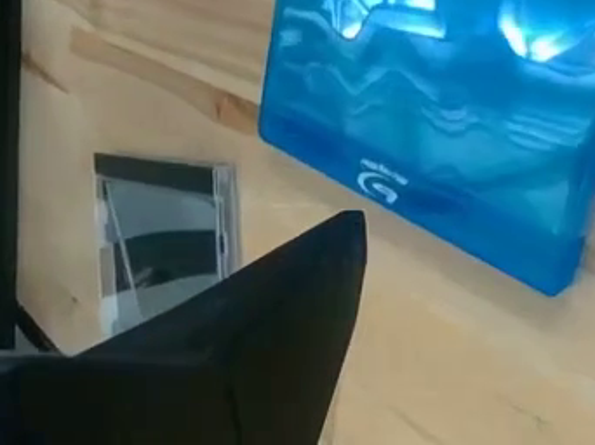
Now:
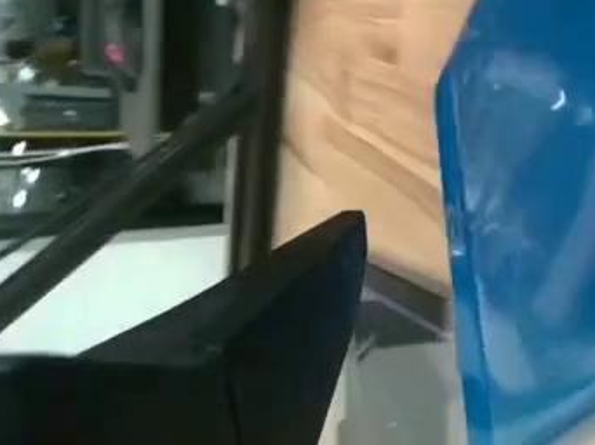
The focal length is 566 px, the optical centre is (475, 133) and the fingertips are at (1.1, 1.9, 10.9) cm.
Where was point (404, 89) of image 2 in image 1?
out of view
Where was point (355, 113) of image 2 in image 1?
[110, 22]
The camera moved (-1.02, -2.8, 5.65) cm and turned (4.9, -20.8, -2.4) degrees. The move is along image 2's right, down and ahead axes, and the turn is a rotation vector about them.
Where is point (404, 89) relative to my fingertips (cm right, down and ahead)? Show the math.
Same point in image 1: out of view, so can't triangulate
Estimated depth ≈ 26.5 cm
Right of the camera = (x − centre x) × depth ÷ focal length = (404 − 475) × 26.5 ÷ 566 = -3.3 cm
Down from the camera = (y − centre y) × depth ÷ focal length = (89 − 133) × 26.5 ÷ 566 = -2.1 cm
From the fingertips = (right, down, depth) − fingertips = (-3.3, -2.1, 26.5) − (1.1, 1.9, 10.9) = (-4.4, -4.0, 15.6) cm
Is that point where the fingertips would close? no
